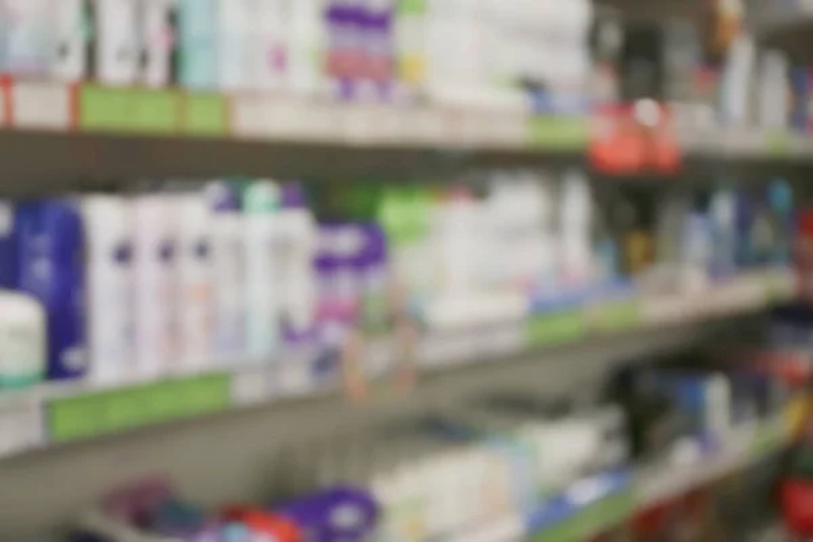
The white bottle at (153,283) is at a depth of 162 centimeters.
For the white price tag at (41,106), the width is 6 centimeters.
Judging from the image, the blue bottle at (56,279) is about 18 centimeters long.
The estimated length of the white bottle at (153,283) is 19 centimeters.
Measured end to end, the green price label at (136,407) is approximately 19 centimeters.
